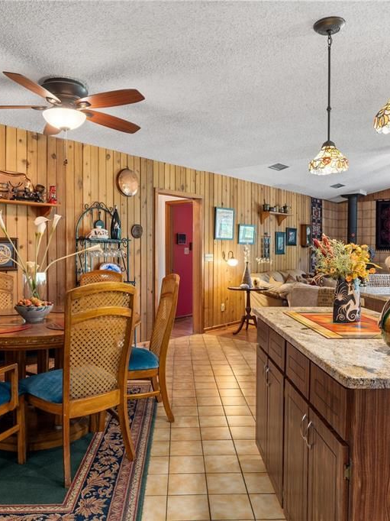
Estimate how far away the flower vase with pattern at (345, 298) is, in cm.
204.3
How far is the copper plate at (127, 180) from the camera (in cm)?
485.2
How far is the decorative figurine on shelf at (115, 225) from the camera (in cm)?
469.1
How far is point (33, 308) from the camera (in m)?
2.574
